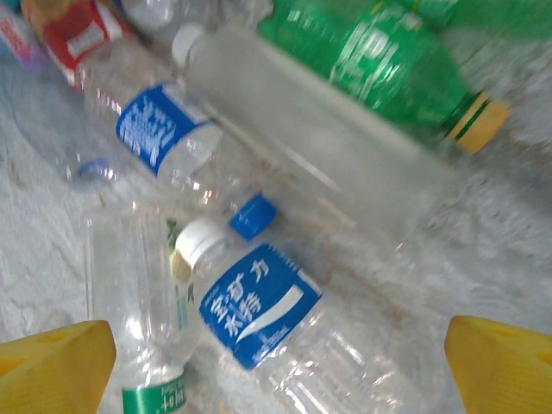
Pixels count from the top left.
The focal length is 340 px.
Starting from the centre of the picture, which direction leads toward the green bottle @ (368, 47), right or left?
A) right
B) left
A
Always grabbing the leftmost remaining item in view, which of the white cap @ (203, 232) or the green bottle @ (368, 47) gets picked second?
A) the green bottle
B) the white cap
A
